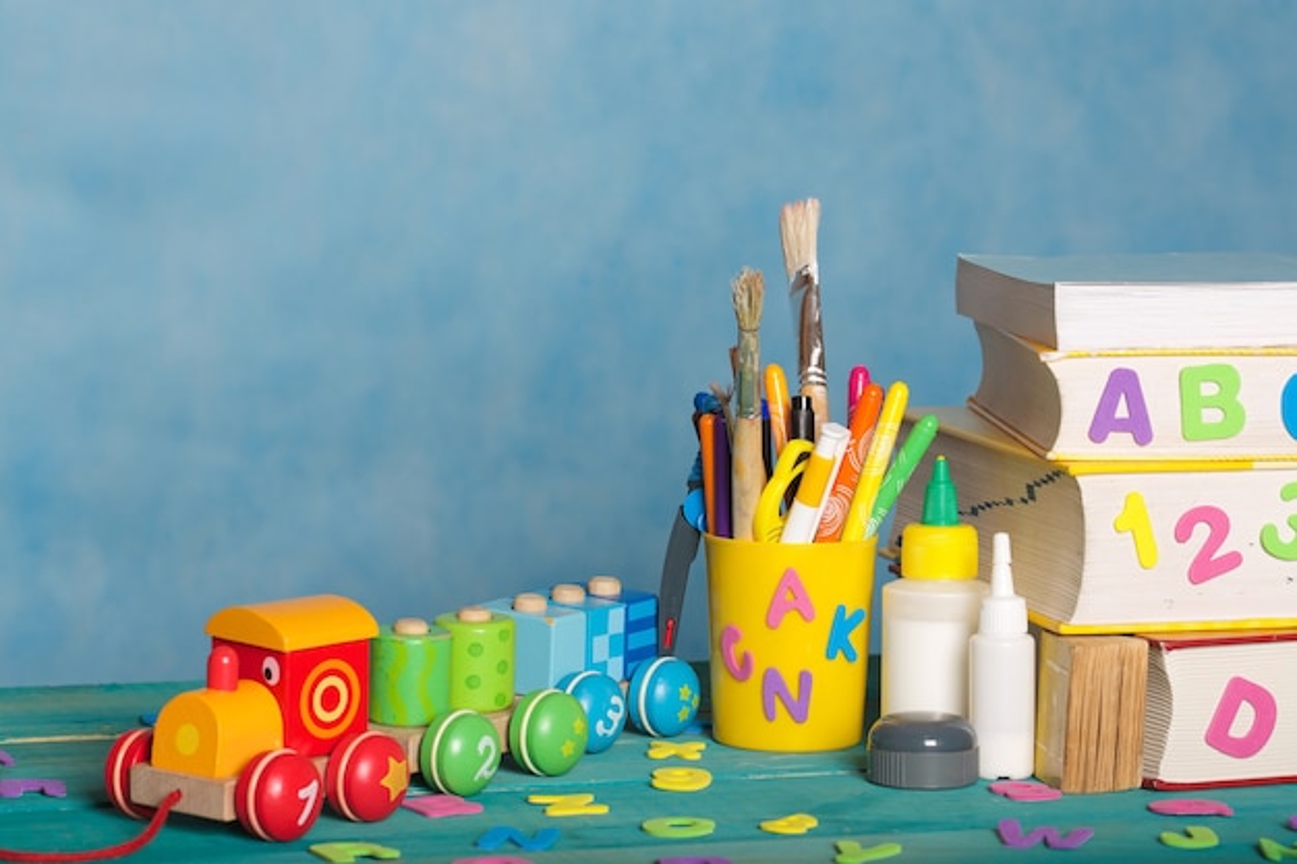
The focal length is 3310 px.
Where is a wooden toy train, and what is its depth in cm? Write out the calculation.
Pixel: (398, 705)
Opposite edges: (108, 759), (684, 664)
Apparent size = sqrt((684 - 108)^2 + (759 - 664)^2) = 584 px
True size ≈ 26.3 cm
Depth = focal length * true size / apparent size = 3310 * 26.3 / 584 = 149.1 cm
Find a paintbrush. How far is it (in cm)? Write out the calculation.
Pixel: (746, 405)
Opposite edges: (744, 539), (748, 268)
Apparent size = sqrt((748 - 744)^2 + (539 - 268)^2) = 271 px
True size ≈ 13.1 cm
Depth = focal length * true size / apparent size = 3310 * 13.1 / 271 = 160.0 cm
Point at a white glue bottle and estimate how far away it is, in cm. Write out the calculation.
Pixel: (931, 608)
Opposite edges: (920, 709), (943, 456)
Apparent size = sqrt((943 - 920)^2 + (709 - 456)^2) = 254 px
True size ≈ 12.2 cm
Depth = focal length * true size / apparent size = 3310 * 12.2 / 254 = 159.0 cm
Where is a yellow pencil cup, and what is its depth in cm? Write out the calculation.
Pixel: (788, 643)
Opposite edges: (788, 543), (788, 751)
Apparent size = 751 - 543 = 208 px
True size ≈ 10.1 cm
Depth = focal length * true size / apparent size = 3310 * 10.1 / 208 = 160.7 cm
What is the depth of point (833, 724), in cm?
161.0
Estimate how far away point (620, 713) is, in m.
1.59
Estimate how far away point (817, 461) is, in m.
1.58
